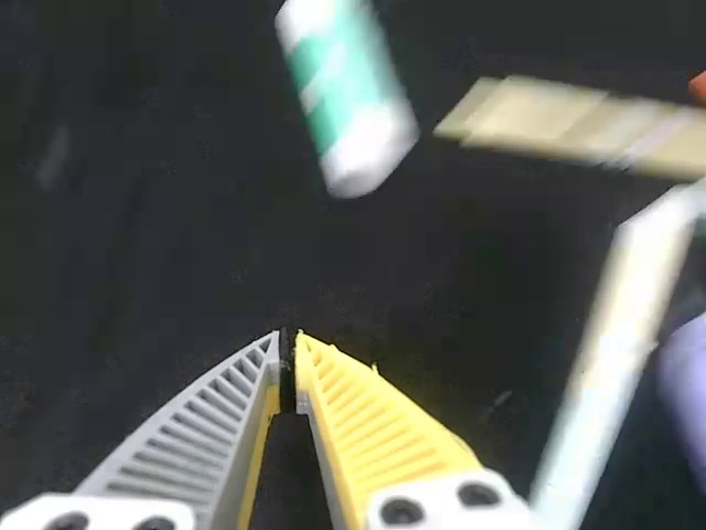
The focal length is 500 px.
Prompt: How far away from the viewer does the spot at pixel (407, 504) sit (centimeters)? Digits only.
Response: 7.3

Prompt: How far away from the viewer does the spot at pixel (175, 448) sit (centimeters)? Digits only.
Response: 9.0

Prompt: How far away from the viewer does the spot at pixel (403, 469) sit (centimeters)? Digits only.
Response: 8.4

